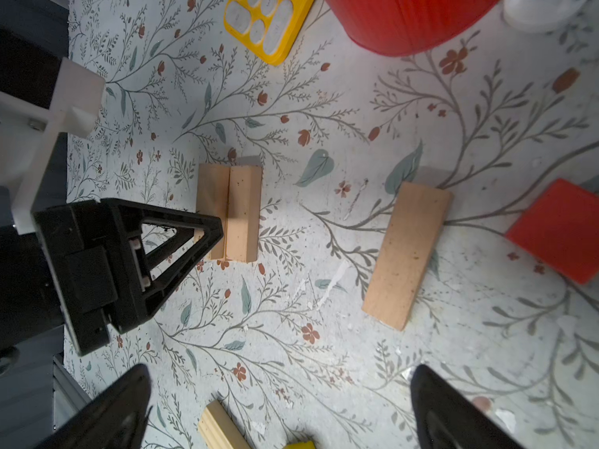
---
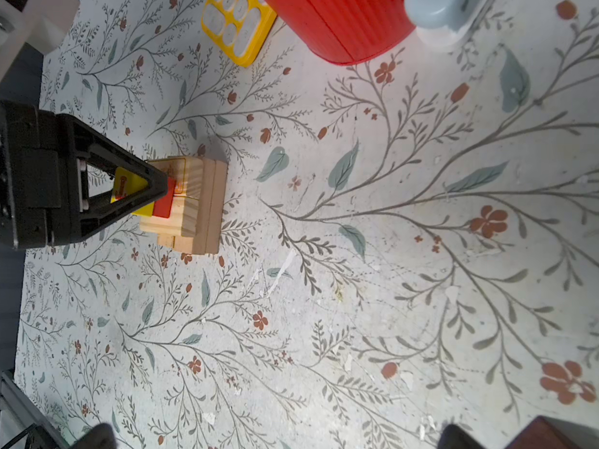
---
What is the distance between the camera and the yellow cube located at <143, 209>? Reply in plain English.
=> 245 mm.
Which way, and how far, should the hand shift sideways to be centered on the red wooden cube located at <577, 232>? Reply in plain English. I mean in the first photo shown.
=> Roughly 122 mm to the right for the red wooden cube located at <577, 232>.
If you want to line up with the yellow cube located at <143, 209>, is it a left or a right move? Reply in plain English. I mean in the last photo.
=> For the yellow cube located at <143, 209>, it's left.
